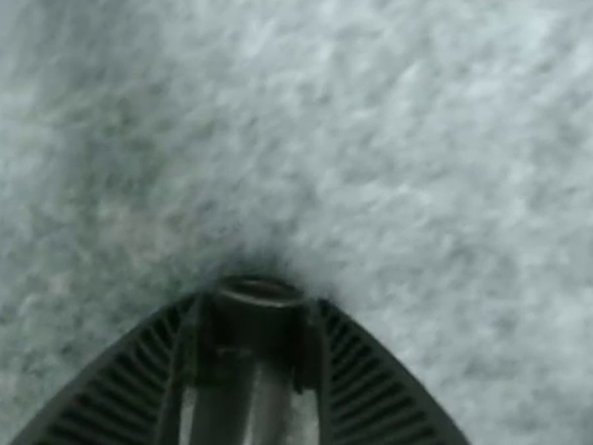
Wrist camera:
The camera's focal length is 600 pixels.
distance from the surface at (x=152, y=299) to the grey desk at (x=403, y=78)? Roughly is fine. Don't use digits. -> Seven centimetres.
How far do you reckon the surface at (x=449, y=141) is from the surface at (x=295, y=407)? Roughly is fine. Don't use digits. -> Six centimetres.
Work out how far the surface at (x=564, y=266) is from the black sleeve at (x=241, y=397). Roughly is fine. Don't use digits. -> Six centimetres.
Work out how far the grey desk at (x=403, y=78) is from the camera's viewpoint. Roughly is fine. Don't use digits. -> Eleven centimetres.
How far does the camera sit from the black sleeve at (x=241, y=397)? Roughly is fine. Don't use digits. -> Eleven centimetres.
